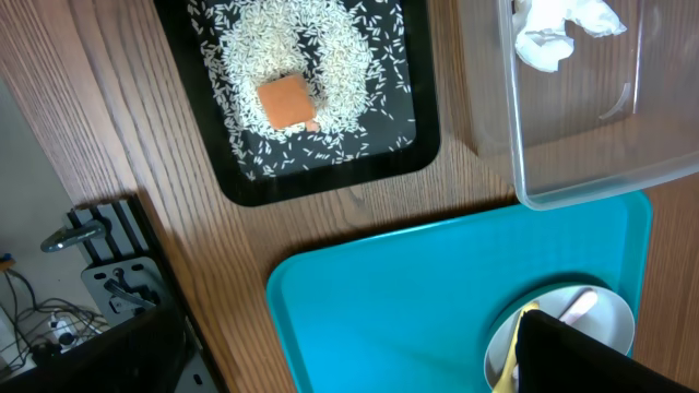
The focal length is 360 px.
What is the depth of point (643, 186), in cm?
25.9
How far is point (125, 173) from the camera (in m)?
0.317
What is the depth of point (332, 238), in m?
0.361
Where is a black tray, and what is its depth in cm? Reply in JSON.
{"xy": [427, 130], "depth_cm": 32.0}
